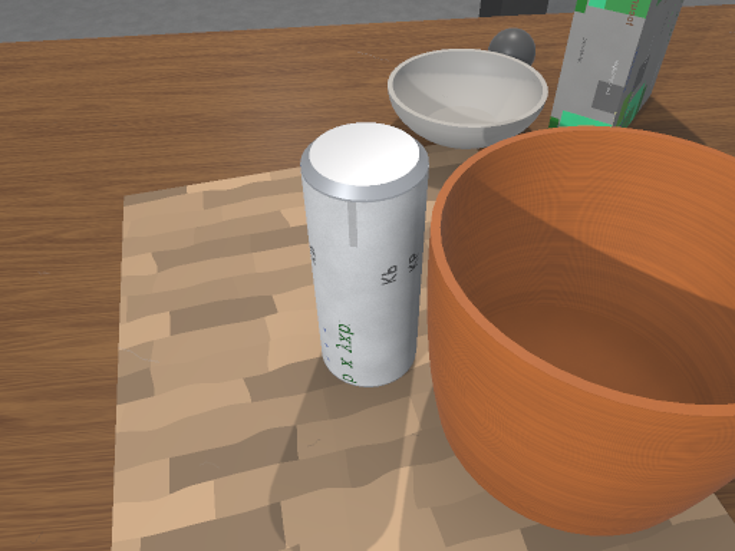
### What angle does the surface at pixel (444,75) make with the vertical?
around 36 degrees

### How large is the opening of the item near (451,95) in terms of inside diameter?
around 115 millimetres

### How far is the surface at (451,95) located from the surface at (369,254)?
around 311 millimetres

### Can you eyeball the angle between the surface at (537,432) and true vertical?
around 2 degrees

